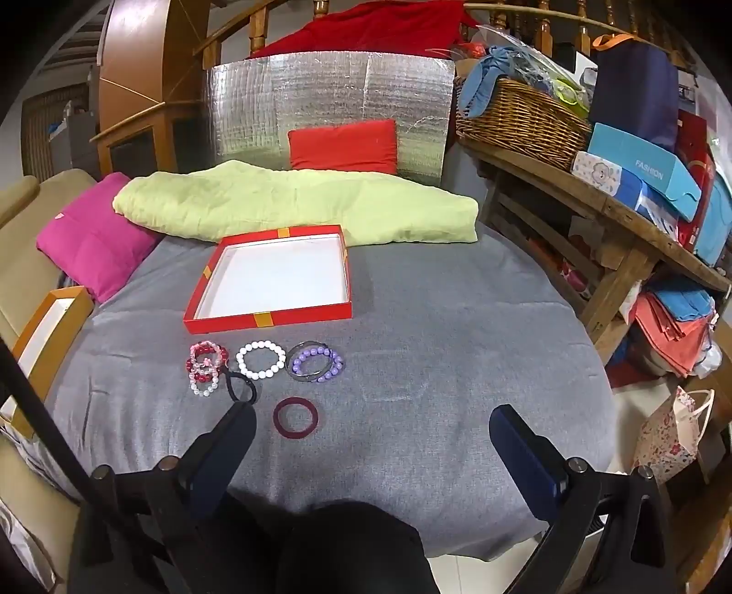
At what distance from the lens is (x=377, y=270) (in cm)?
51.3

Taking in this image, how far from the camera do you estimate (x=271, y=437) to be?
272 millimetres

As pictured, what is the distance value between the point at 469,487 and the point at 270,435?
0.726 feet

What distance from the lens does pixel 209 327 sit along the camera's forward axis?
14.62 inches

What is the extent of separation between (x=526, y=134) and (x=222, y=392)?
88.7cm

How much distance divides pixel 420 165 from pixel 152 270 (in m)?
1.00

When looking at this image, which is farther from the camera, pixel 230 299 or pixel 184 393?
pixel 230 299

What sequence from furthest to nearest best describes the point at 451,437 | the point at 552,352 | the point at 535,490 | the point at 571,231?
the point at 571,231 > the point at 552,352 > the point at 451,437 > the point at 535,490

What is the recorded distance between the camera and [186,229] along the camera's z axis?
0.50m

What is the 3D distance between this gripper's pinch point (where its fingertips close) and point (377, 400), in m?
0.19

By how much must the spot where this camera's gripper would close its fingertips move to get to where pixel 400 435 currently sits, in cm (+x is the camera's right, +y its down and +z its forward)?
(3.1, 8.5, 15.3)

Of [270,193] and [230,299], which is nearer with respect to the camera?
[230,299]

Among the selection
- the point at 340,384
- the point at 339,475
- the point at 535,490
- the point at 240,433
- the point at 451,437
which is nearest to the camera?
the point at 535,490

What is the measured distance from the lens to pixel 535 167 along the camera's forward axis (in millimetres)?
509

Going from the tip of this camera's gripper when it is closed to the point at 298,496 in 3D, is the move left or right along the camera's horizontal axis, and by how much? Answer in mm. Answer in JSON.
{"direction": "left", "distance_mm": 73}

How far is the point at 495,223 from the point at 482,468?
1.14 metres

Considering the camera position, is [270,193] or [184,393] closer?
[184,393]

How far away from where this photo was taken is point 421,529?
0.23 m

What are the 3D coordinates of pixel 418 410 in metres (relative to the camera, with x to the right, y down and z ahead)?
(0.054, 0.100, 0.304)

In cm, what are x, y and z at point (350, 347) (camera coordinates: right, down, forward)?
(-2.7, 3.4, 36.9)

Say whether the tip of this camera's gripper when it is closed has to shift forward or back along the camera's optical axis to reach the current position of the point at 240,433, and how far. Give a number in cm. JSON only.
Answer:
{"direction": "back", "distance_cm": 3.6}

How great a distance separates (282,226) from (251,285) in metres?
0.17

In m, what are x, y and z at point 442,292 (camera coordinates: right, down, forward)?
(0.125, -0.051, 0.476)

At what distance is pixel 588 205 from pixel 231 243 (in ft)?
2.45

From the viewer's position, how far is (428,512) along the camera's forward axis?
0.761 ft

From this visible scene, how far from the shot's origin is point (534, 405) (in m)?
0.31

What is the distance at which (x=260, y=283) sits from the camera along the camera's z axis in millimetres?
459
